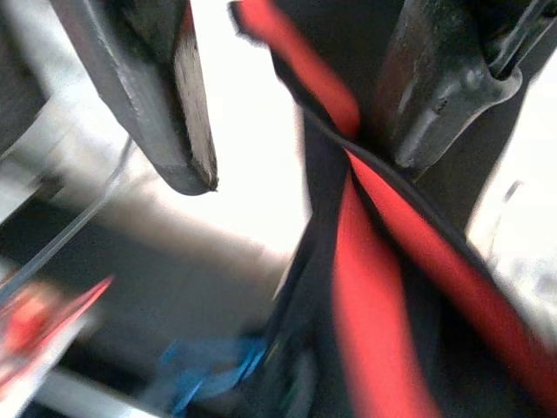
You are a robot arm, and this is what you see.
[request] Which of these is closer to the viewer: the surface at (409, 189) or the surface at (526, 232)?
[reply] The surface at (409, 189).
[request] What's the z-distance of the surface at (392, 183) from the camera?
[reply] Roughly 3.5 inches.
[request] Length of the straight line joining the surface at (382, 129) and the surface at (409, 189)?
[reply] Roughly 0.7 inches.
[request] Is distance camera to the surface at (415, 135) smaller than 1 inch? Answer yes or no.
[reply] No.
